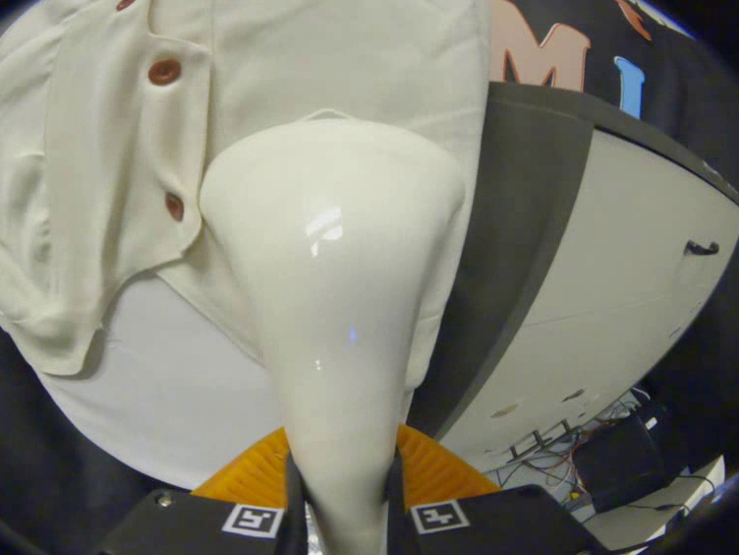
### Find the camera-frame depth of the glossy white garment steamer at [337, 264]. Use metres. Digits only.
0.103

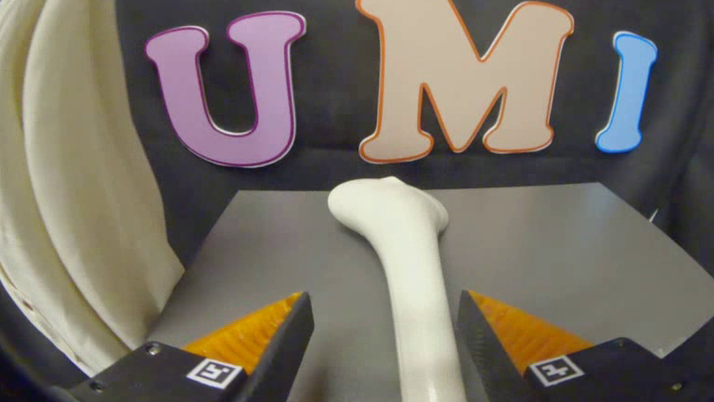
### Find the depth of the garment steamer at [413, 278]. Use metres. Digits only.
0.184

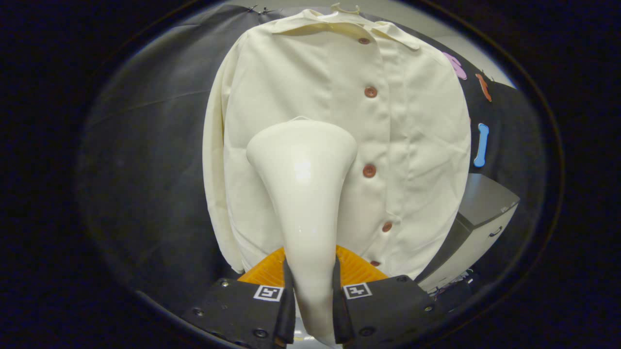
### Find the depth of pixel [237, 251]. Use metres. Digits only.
0.241

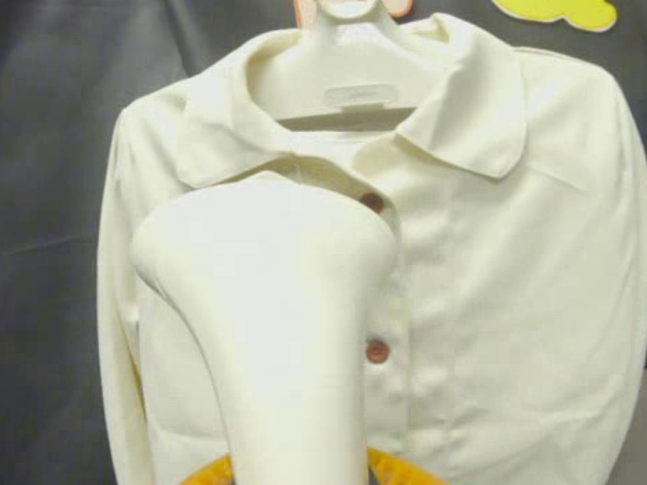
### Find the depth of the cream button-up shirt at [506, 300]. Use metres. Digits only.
0.260

